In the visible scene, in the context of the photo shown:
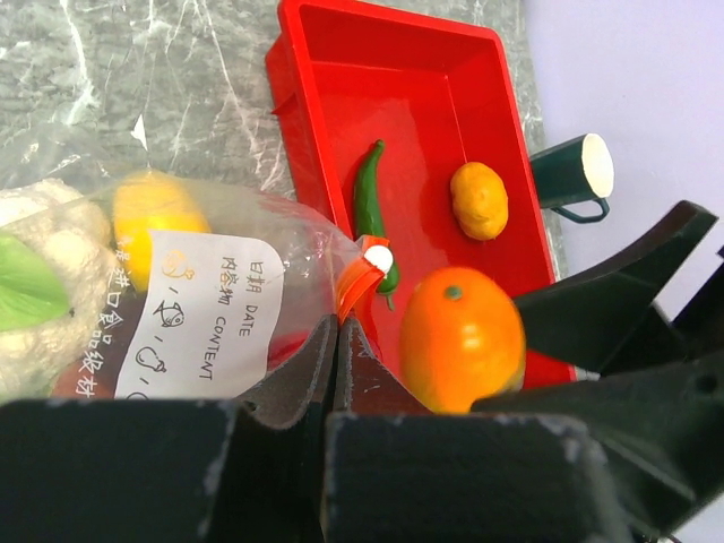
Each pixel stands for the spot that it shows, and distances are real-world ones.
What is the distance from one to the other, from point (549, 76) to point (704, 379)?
0.703 metres

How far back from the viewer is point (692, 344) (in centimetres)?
18.7

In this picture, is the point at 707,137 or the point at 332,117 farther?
the point at 707,137

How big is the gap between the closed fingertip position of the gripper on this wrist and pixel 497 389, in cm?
7.0

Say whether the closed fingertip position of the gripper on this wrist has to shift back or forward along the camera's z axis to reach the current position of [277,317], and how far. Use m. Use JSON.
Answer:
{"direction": "forward", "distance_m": 0.031}

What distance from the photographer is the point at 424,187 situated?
0.511 metres

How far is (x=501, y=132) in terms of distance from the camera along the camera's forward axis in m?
0.519

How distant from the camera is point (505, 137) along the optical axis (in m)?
0.518

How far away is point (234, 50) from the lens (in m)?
0.391

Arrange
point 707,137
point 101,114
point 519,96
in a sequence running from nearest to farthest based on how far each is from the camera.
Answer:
point 101,114
point 707,137
point 519,96

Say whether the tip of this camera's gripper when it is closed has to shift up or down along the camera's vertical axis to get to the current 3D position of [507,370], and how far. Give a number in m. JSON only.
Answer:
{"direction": "down", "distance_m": 0.020}

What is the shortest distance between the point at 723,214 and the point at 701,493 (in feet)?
1.912

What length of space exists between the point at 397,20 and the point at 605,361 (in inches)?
13.60

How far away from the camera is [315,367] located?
0.099 m

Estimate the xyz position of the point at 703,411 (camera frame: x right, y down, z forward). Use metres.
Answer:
(0.119, 0.048, 0.152)

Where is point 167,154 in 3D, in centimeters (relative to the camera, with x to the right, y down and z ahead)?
(-15.2, -9.5, 34.7)

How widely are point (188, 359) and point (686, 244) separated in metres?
0.224

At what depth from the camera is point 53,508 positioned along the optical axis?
29 millimetres

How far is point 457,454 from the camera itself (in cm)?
3.1

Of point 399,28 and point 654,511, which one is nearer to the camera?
point 654,511

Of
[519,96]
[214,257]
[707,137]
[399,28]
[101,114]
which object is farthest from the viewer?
[519,96]

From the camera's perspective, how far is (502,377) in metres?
0.174

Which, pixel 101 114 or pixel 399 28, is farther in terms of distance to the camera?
pixel 399 28

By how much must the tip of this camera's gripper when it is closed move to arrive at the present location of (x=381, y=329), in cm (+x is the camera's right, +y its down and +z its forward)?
(2.8, 3.8, 30.1)

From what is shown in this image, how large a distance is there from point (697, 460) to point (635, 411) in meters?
0.025

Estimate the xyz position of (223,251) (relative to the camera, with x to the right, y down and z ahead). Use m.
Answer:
(-0.059, -0.010, 0.189)

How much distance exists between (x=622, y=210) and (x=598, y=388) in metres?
0.614
